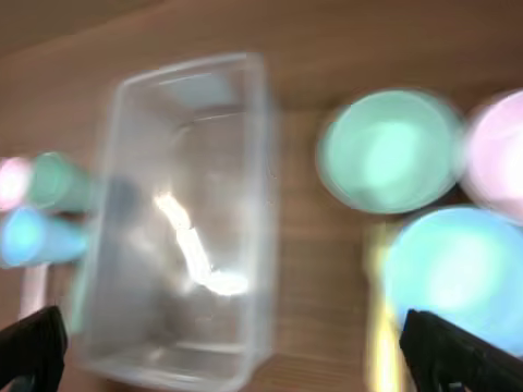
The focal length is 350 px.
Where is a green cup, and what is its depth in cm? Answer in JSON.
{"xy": [61, 188], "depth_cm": 44.3}
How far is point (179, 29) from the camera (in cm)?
53.3
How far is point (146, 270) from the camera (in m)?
0.446
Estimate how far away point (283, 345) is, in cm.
36.7
